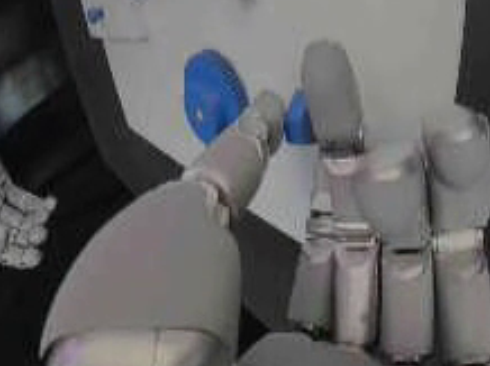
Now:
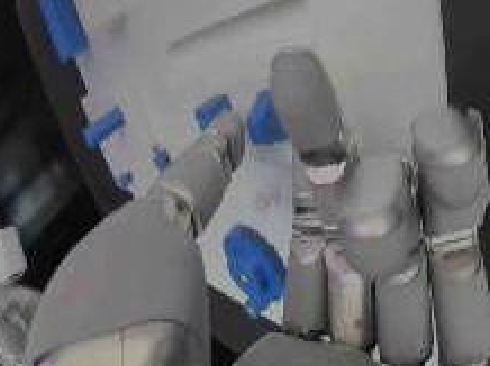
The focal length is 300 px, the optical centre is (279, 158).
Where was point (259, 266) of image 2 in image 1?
[222, 104]
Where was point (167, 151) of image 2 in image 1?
out of view
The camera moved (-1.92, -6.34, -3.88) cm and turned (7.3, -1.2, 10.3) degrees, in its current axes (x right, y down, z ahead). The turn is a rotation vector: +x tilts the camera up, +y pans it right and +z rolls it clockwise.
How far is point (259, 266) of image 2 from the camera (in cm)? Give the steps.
Same point in image 1: (222, 104)
Lens distortion: too large to triangulate
Depth ≈ 21.6 cm
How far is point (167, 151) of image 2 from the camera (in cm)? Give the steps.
Same point in image 1: out of view, so can't triangulate
Depth ≈ 24.6 cm
